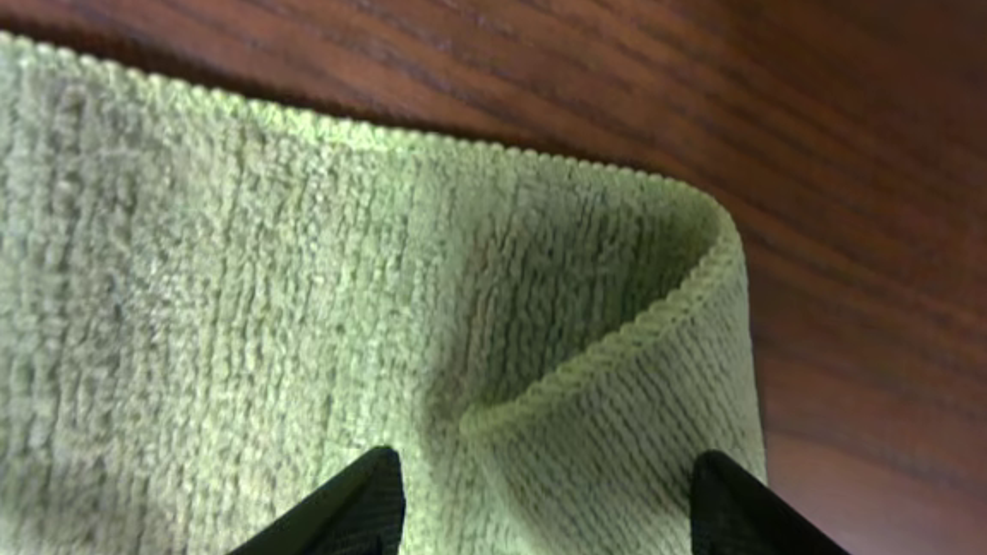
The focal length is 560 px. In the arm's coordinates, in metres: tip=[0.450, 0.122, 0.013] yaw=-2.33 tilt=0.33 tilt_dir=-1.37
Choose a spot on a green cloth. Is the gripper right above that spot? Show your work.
Green cloth: pixel (305, 285)
Going straight down, the gripper lands at: (538, 481)
Error right in the image ≈ -0.040 m
Error up in the image ≈ 0.034 m
Image right, in the arm's axes = (cos(yaw), sin(yaw)) = (cos(-2.33), sin(-2.33)) = (-0.688, -0.725)
Image up, in the arm's axes = (-sin(yaw), cos(yaw)) = (0.725, -0.688)
Move = error right * image right + error up * image up = -0.040 * (-0.688, -0.725) + 0.034 * (0.725, -0.688) = (0.052, 0.006) m
New position = tip + move = (0.450, 0.122) + (0.052, 0.006) = (0.502, 0.128) m
Distance to move = sqrt(0.052^2 + 0.006^2) = 0.052 m
Lined up (within 0.02 m)? 0.052 >= 0.02, so no
